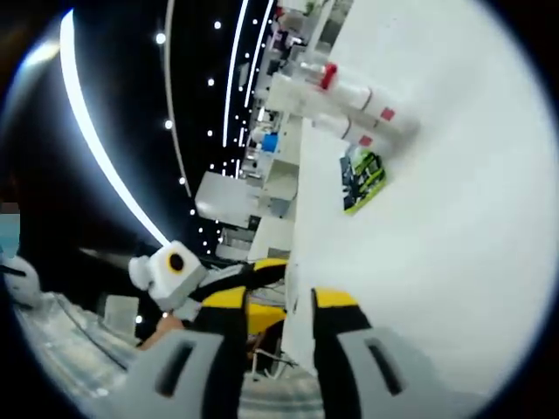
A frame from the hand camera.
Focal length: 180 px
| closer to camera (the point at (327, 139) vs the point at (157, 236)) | the point at (327, 139) |
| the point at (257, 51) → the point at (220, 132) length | 9.2 feet |
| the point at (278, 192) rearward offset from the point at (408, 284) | 12.2 feet |
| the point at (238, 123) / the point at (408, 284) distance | 19.4 feet |
